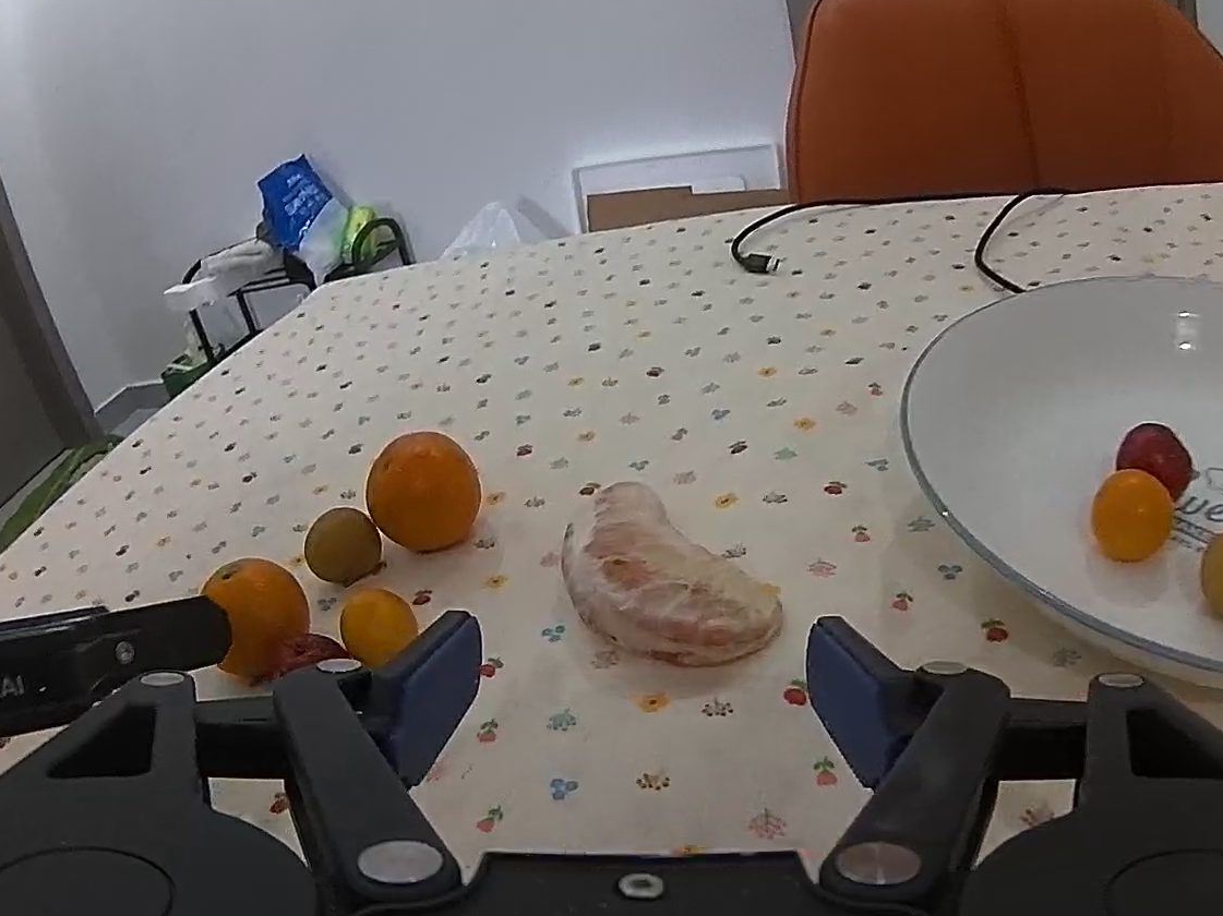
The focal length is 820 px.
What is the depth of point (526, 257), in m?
0.55
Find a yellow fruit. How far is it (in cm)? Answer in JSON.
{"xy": [379, 626], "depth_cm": 22.0}
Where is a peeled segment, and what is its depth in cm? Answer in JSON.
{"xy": [651, 591], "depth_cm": 21.0}
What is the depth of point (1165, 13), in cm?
54.9
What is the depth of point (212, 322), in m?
2.03
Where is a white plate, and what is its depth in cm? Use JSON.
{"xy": [1021, 399], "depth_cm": 25.4}
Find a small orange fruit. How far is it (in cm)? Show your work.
Pixel: (421, 493)
Opposite edges: (423, 432), (423, 552)
Apparent size = 552 - 432 = 120 px
Physical size ≈ 4.1 cm
Depth = focal length * physical size / apparent size = 820 * 4.1 / 120 = 28.0 cm
